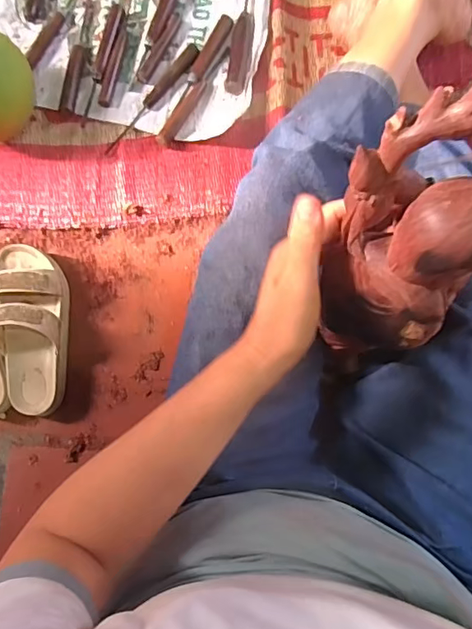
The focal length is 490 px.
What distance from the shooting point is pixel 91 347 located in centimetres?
65.5

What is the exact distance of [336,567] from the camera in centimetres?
34.1

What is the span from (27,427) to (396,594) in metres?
0.500

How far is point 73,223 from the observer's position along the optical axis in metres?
0.682

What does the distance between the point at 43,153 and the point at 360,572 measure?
65.8cm

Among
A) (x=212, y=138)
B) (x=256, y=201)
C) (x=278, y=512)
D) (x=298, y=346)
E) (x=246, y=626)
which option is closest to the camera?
(x=246, y=626)

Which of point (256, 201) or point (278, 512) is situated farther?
point (256, 201)

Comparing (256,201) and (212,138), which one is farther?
(212,138)

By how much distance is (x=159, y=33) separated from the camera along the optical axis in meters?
0.723

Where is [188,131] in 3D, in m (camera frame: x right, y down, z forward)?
(-0.071, -0.250, 0.704)

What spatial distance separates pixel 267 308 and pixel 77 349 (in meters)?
0.405

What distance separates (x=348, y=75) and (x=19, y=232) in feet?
1.526

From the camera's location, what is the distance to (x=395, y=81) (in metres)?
0.578

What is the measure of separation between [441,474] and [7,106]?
0.656m

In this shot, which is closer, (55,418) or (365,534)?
(365,534)

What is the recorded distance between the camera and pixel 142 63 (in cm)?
71.6

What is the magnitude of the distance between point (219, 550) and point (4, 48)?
2.054 ft

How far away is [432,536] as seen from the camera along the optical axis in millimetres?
414

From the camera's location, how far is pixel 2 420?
0.638 m

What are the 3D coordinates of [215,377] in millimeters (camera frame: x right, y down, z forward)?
(-16, 47, 346)

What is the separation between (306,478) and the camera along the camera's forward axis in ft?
1.383

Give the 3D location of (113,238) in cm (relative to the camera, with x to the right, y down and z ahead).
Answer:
(-17.4, -10.2, 68.1)

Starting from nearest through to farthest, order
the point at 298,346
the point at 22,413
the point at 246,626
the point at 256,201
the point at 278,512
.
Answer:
1. the point at 246,626
2. the point at 298,346
3. the point at 278,512
4. the point at 256,201
5. the point at 22,413
